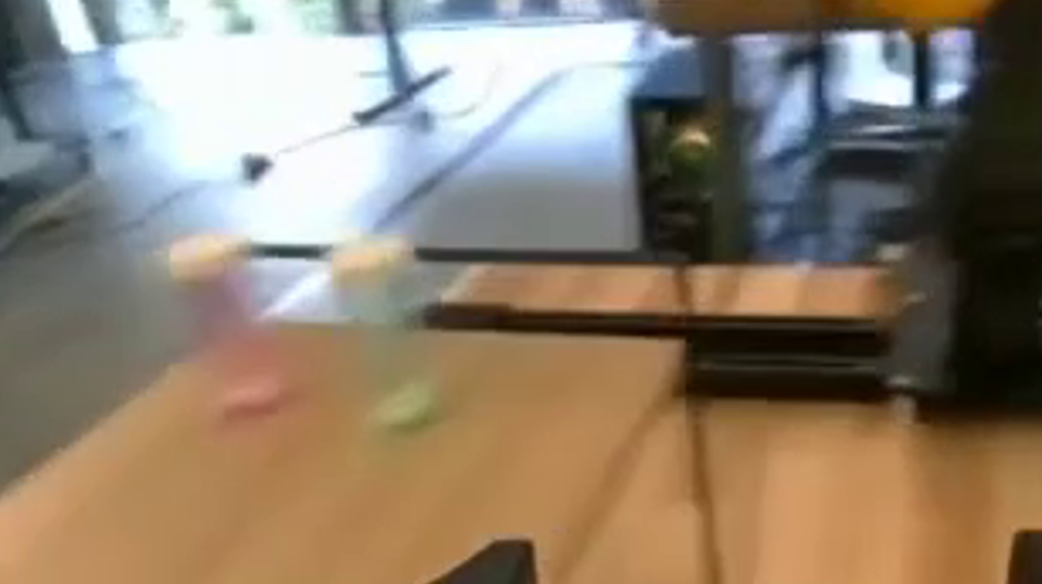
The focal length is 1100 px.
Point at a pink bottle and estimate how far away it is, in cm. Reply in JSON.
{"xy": [208, 259], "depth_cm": 40.4}
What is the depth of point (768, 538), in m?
0.544
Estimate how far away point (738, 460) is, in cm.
60.8
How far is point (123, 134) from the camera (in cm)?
444.6
